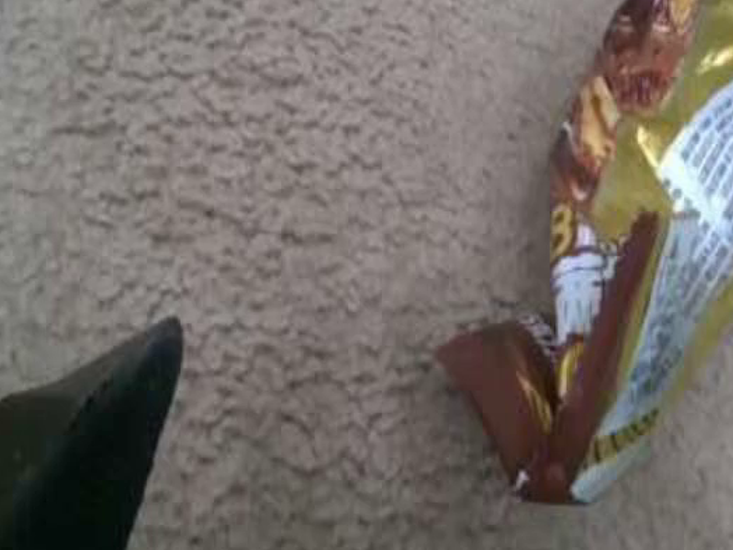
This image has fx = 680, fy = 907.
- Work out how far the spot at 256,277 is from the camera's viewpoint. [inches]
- Around 6.1 in
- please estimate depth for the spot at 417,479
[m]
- Around 0.148 m
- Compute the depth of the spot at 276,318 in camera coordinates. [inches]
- Around 6.0 in
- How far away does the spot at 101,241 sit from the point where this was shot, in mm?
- Around 148 mm
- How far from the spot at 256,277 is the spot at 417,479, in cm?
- Around 4.9 cm
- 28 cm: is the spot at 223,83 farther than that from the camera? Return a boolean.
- False
